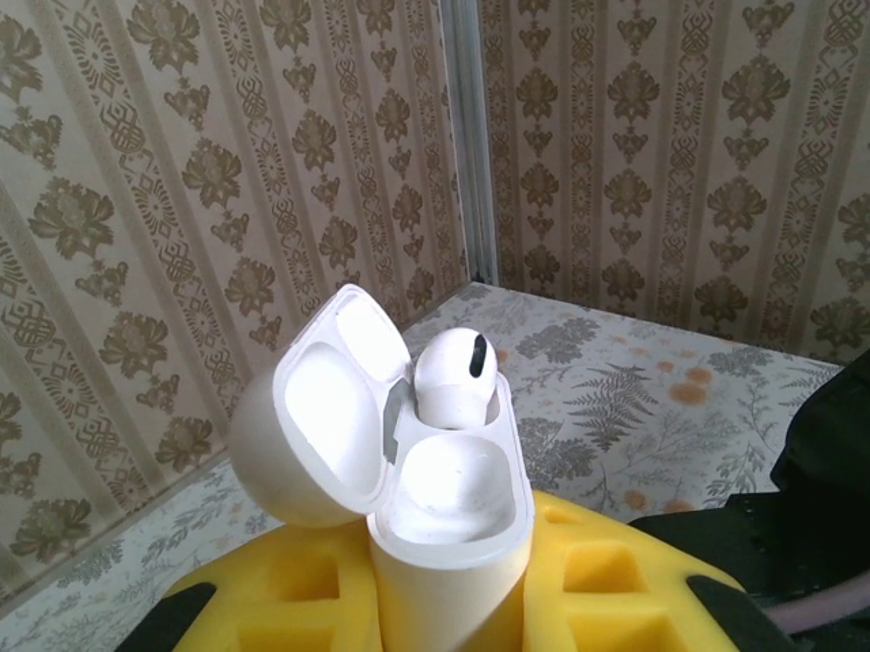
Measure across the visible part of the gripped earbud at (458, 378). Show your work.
Real size ≈ 1.5 cm
Edges: (415, 378), (495, 378)
Size in the image = 495 − 415 = 80 px
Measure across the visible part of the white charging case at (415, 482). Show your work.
Real size ≈ 3.9 cm
Edges: (286, 353), (517, 585)
Size in the image = √((517 − 286)² + (585 − 353)²) = 327 px
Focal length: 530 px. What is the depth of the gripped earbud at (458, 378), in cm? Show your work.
Depth = focal length × real size ÷ size in the image = 530 × 1.5 ÷ 80 = 9.9 cm
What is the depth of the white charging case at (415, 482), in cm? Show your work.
Depth = focal length × real size ÷ size in the image = 530 × 3.9 ÷ 327 = 6.3 cm
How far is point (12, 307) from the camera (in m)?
0.454
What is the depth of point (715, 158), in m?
0.654
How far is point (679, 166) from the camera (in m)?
0.687
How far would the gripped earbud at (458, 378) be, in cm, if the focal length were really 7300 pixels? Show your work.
Depth = focal length × real size ÷ size in the image = 7300 × 1.5 ÷ 80 = 136.9 cm
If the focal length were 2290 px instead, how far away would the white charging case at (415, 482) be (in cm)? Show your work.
Depth = focal length × real size ÷ size in the image = 2290 × 3.9 ÷ 327 = 27.3 cm
